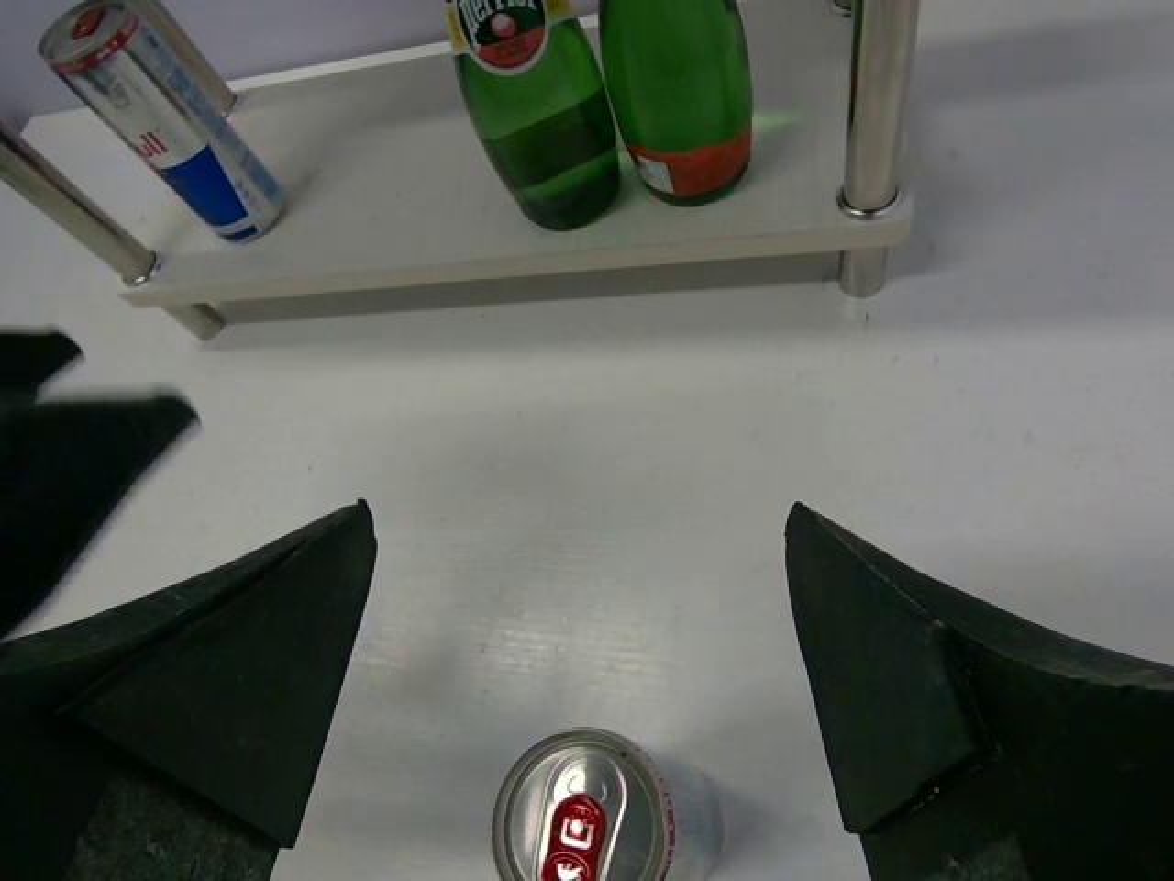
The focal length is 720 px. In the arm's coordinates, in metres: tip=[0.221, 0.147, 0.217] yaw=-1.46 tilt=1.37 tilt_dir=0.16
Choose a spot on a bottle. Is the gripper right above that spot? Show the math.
Bottle: pixel (527, 72)
Going straight down, the gripper lands at: (722, 687)
Offset right in the picture: about -0.044 m
Offset up in the picture: about 0.234 m
Picture right, in the arm's axes = (cos(yaw), sin(yaw)) = (cos(-1.46), sin(-1.46)) = (0.111, -0.994)
Picture up, in the arm's axes = (-sin(yaw), cos(yaw)) = (0.994, 0.111)
Move = offset right * picture right + offset up * picture up = -0.044 * (0.111, -0.994) + 0.234 * (0.994, 0.111) = (0.228, 0.070) m
Target = tip + move = (0.221, 0.147) + (0.228, 0.070) = (0.449, 0.217) m
Length of the move = sqrt(0.228^2 + 0.070^2) = 0.239 m
Lined up (within 0.02 m)? 0.239 >= 0.02, so no
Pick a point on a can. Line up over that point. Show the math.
Can: pixel (107, 54)
Going straight down, the gripper lands at: (722, 687)
Offset right in the picture: about -0.259 m
Offset up in the picture: about 0.285 m
Picture right, in the arm's axes = (cos(yaw), sin(yaw)) = (cos(-1.46), sin(-1.46)) = (0.111, -0.994)
Picture up, in the arm's axes = (-sin(yaw), cos(yaw)) = (0.994, 0.111)
Move = offset right * picture right + offset up * picture up = -0.259 * (0.111, -0.994) + 0.285 * (0.994, 0.111) = (0.255, 0.289) m
Target = tip + move = (0.221, 0.147) + (0.255, 0.289) = (0.476, 0.436) m
Length of the move = sqrt(0.255^2 + 0.289^2) = 0.385 m
Already lined up (within 0.02 m)? 0.385 >= 0.02, so no
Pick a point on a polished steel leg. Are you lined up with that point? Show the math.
Polished steel leg: pixel (870, 72)
Going straight down, the gripper lands at: (722, 687)
Offset right in the picture: about 0.096 m
Offset up in the picture: about 0.214 m
Picture right, in the arm's axes = (cos(yaw), sin(yaw)) = (cos(-1.46), sin(-1.46)) = (0.111, -0.994)
Picture up, in the arm's axes = (-sin(yaw), cos(yaw)) = (0.994, 0.111)
Move = offset right * picture right + offset up * picture up = 0.096 * (0.111, -0.994) + 0.214 * (0.994, 0.111) = (0.223, -0.072) m
Target = tip + move = (0.221, 0.147) + (0.223, -0.072) = (0.444, 0.075) m
Length of the move = sqrt(0.223^2 + (-0.072)^2) = 0.234 m
Lined up (within 0.02 m)? 0.234 >= 0.02, so no
